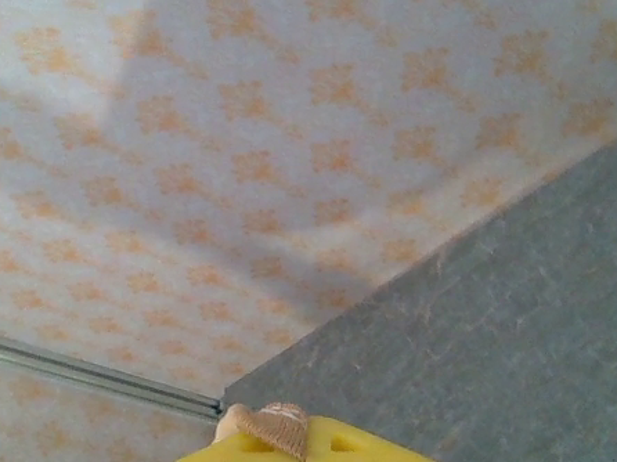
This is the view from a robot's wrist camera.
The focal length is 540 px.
* **the spot at pixel x=526, y=320 depth:** 59.1cm
* **depth reading for the spot at pixel x=324, y=143:** 61.0cm
* **sensor-to-spot at pixel x=155, y=148 distance:** 61.0cm
* **real distance the spot at pixel x=311, y=358 to the spot at pixel x=155, y=148:** 43.4cm
* **depth of the spot at pixel x=105, y=347:** 92.8cm
* **the spot at pixel x=526, y=320–the spot at pixel x=39, y=441 distance:** 77.1cm
